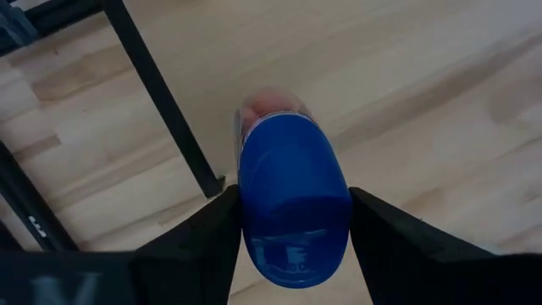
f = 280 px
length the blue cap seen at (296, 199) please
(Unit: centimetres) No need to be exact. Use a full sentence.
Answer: At its longest, the blue cap seen at (296, 199) measures roughly 7 cm.
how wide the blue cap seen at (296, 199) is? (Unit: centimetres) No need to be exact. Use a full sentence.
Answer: The estimated width of the blue cap seen at (296, 199) is 4 cm.
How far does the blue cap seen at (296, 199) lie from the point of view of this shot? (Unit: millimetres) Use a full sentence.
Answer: In camera coordinates, the blue cap seen at (296, 199) has a depth of 88 mm.
